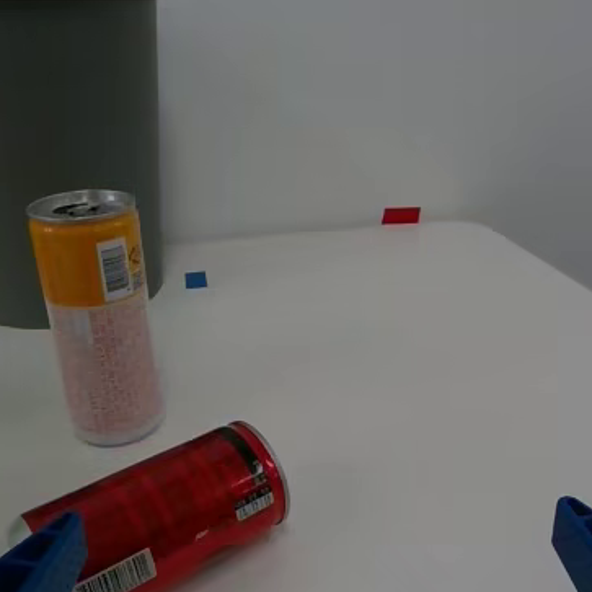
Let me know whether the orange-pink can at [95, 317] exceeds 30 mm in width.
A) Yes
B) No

A

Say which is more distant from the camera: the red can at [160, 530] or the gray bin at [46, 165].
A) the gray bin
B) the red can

A

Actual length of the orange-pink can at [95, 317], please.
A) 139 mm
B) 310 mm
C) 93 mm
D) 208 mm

A

